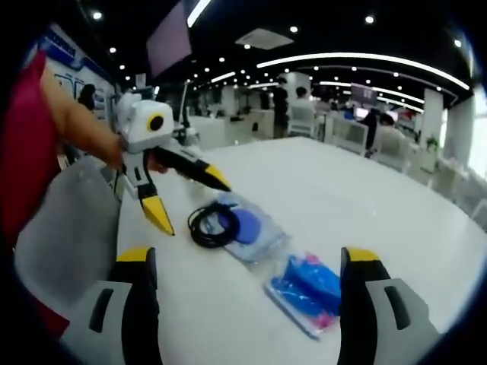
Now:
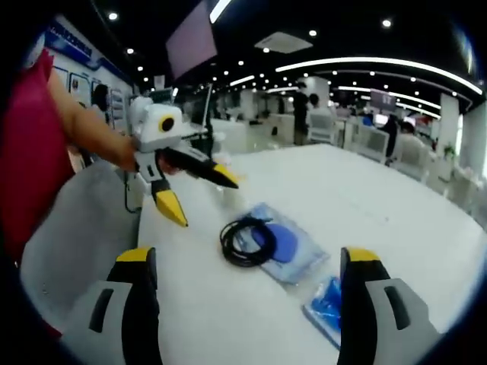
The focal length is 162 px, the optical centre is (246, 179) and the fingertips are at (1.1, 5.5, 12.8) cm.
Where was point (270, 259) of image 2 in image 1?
[233, 240]
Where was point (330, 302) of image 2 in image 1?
[291, 281]
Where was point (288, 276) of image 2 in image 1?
[249, 255]
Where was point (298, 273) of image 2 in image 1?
[259, 252]
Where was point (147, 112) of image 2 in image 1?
[135, 110]
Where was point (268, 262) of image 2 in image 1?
[232, 243]
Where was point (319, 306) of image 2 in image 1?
[280, 285]
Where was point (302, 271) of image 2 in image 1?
[263, 250]
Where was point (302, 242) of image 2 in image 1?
[265, 225]
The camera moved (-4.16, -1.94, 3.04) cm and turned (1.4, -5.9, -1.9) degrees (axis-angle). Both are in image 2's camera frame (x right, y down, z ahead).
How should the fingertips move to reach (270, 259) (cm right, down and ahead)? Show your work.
Same point in image 1: (233, 240)
Lens distortion: too large to triangulate
Depth ≈ 26.7 cm
Right of the camera ≈ 4.3 cm
Down from the camera ≈ 14.5 cm
Offset = (right, down, depth) - fingertips = (4.3, 14.5, 26.7) - (1.1, 5.5, 12.8) = (3.2, 9.0, 13.9) cm
Would the fingertips close on that exact spot? no
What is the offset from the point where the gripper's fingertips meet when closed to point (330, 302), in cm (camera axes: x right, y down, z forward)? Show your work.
Same point in image 1: (291, 281)
Lens distortion: too large to triangulate
Depth ≈ 16.5 cm
Right of the camera ≈ 12.6 cm
Down from the camera ≈ 18.4 cm
Offset = (right, down, depth) - fingertips = (12.6, 18.4, 16.5) - (1.1, 5.5, 12.8) = (11.5, 12.9, 3.7) cm
Would the fingertips close on that exact spot? no
